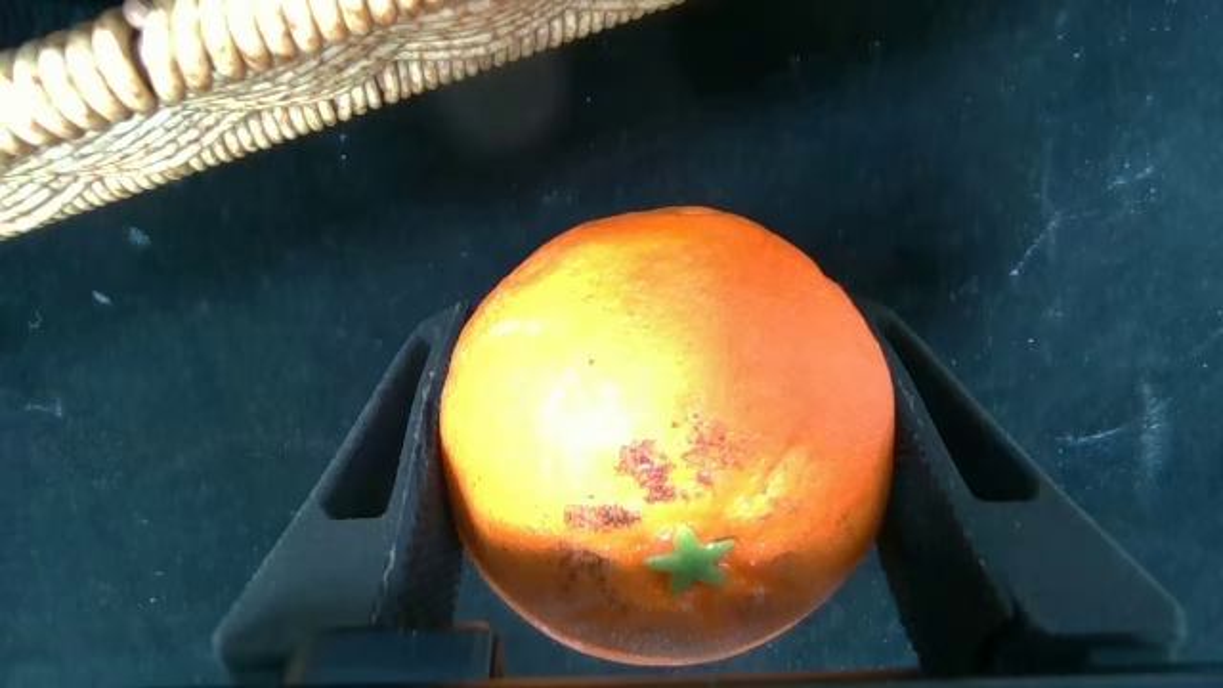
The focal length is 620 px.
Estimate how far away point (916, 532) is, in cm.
8.2
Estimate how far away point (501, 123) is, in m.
0.123
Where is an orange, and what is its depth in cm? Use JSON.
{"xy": [669, 404], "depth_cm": 7.5}
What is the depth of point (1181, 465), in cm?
15.0
